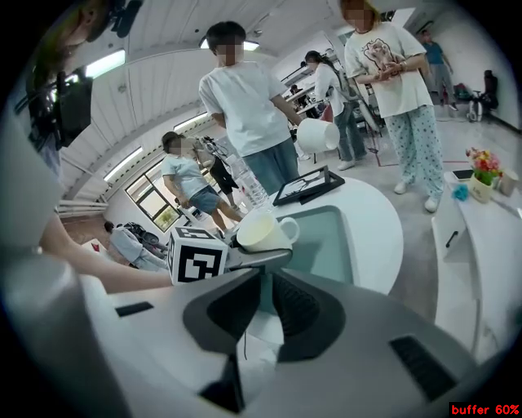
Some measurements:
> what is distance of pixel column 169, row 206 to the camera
376.9 cm
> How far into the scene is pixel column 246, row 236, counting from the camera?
23.2 cm
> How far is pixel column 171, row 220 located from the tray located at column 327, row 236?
500.4 cm
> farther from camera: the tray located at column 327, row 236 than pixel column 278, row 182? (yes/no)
no
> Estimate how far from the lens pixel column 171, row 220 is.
382.9 cm
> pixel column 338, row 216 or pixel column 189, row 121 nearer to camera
pixel column 338, row 216
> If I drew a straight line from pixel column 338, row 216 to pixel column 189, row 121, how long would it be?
403.6 cm
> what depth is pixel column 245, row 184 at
37.1 cm
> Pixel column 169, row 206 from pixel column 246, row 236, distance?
487.5 cm
